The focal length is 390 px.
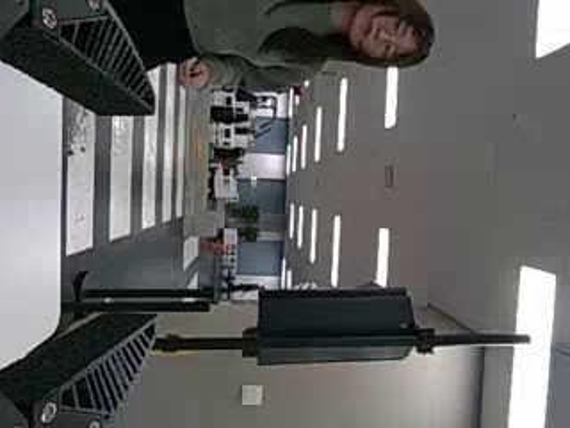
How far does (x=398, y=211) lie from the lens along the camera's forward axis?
410.8 cm

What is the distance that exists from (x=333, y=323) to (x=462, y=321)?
1.541 metres

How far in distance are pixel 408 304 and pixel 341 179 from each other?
16.305 ft

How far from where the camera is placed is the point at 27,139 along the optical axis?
636mm

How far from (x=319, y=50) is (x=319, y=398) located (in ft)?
6.962

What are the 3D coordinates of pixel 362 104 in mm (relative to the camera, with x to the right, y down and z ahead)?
(1136, -1603, 5609)

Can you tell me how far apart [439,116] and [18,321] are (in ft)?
10.958

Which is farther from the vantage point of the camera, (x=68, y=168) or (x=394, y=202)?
(x=394, y=202)

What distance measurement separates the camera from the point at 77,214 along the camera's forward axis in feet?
8.411

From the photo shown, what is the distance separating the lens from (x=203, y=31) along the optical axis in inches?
43.94

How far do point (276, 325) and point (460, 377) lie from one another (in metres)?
1.584

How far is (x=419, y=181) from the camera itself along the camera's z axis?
3.608 meters

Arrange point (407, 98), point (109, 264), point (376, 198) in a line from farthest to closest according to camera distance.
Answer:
point (376, 198) > point (407, 98) > point (109, 264)

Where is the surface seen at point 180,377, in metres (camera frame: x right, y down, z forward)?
(-0.632, 0.994, 2.373)

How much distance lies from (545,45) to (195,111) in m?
5.860

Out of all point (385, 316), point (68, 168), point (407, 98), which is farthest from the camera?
point (407, 98)

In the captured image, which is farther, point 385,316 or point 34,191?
point 385,316

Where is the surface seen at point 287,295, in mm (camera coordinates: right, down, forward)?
(14, 370, 1770)

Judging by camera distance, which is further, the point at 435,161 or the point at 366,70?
the point at 366,70

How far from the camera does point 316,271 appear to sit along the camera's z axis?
8.455 m

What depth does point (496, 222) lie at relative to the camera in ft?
8.015

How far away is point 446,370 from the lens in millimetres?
2534

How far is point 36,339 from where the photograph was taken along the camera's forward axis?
0.694m
